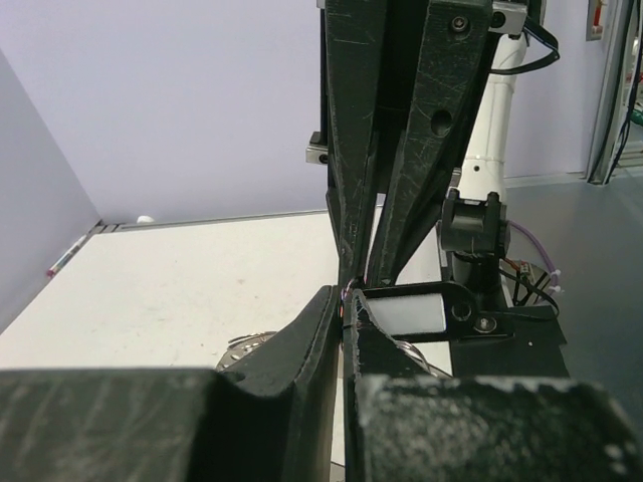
Input: Need depth of pixel (346, 288) from the camera.
(A) 7.7 cm
(B) 16.8 cm
Output: B
Input: Which of pixel (451, 32) and pixel (160, 237) is at the greater distance from the camera?
(A) pixel (160, 237)
(B) pixel (451, 32)
Output: A
Input: Camera distance of pixel (70, 69)?
(A) 10.5 cm
(B) 20.9 cm
(C) 41.9 cm
(D) 83.8 cm
Output: D
Input: Give me the depth of pixel (332, 261).
(A) 71.9 cm
(B) 42.8 cm
Output: A
Input: How far from the camera would you say pixel (257, 323) is?
(A) 170.9 cm
(B) 104.1 cm
(C) 38.6 cm
(D) 63.4 cm
Output: D
Input: Give me the direct distance from pixel (332, 261) to pixel (346, 288).
(A) 26.0 cm
(B) 55.1 cm
Output: B
Input: What distance is pixel (300, 132) from the camera at?
(A) 44.0 cm
(B) 83.2 cm
Output: B
Input: How far from pixel (257, 323) is pixel (70, 69)?
(A) 60.6 cm
(B) 117.3 cm
Output: A
